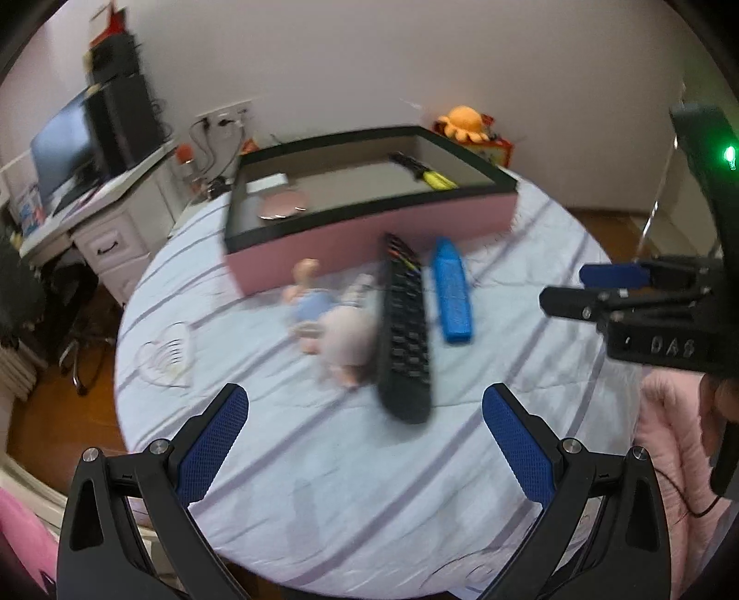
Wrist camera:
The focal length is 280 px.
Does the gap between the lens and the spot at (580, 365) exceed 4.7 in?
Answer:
yes
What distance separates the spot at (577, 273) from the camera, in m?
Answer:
about 0.223 m
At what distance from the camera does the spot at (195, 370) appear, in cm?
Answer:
about 18.0 cm
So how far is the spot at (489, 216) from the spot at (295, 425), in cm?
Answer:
about 24.8 cm
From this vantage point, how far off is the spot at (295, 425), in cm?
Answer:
about 15.4 cm
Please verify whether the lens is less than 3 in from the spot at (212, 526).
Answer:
no
